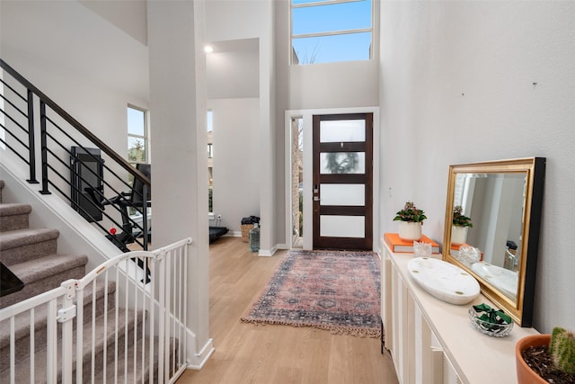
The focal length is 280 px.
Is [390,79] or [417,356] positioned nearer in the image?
[417,356]

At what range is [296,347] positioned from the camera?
2021 millimetres

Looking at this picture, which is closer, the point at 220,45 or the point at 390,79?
the point at 390,79

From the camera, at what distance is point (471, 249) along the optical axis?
1.20m

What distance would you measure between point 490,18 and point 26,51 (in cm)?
500

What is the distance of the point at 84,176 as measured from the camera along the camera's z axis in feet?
15.0

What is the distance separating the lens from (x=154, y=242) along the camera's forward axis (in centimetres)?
183

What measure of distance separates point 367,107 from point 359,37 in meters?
1.19

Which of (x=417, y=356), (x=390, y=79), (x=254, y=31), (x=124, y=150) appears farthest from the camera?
(x=124, y=150)

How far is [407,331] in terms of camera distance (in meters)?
1.23

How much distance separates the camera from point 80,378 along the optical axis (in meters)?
1.08

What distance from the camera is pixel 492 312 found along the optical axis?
817 mm

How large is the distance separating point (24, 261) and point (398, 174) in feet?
10.3

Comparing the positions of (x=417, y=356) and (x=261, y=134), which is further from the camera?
(x=261, y=134)

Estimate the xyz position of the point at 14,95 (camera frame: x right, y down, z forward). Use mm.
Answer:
(-3454, -1218, 3529)

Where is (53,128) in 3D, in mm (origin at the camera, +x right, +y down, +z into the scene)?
(-3396, -926, 4043)

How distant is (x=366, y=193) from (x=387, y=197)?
2.64 feet

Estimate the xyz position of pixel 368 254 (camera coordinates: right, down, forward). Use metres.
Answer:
(1.25, 0.95, 4.27)

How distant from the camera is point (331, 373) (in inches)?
69.2

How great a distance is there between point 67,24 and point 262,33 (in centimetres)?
242

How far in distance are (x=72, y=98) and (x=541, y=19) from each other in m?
5.39

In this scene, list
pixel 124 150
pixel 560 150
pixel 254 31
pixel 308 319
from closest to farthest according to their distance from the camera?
pixel 560 150, pixel 308 319, pixel 254 31, pixel 124 150

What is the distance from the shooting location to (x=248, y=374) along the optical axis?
1752 mm
